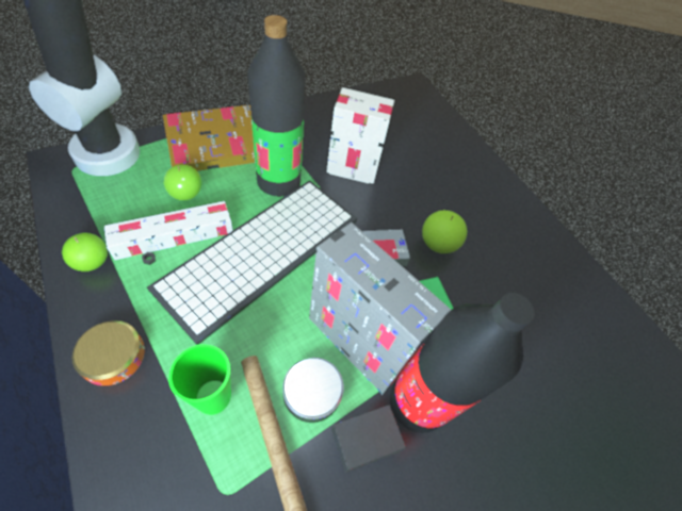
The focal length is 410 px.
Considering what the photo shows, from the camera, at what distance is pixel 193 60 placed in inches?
81.92

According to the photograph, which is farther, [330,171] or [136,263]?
[330,171]

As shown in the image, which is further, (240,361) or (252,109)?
(252,109)

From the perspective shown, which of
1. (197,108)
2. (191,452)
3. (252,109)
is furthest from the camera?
(197,108)

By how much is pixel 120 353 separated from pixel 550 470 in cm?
61.9

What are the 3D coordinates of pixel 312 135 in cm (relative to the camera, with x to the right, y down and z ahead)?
(-6.2, -26.5, 90.3)

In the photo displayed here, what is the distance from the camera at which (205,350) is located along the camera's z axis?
1.676ft

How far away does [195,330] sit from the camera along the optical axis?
0.610 m

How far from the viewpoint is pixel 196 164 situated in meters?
0.793

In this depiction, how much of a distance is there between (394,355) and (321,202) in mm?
373

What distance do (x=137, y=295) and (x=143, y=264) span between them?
2.28 inches

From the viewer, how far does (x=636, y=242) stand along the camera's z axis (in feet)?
5.659

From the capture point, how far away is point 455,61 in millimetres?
2356

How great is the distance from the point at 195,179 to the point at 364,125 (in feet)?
1.045

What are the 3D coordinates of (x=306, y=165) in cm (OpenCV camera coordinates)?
(-7.2, -18.7, 85.0)

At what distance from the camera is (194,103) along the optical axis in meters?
1.896

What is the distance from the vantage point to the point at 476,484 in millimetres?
553
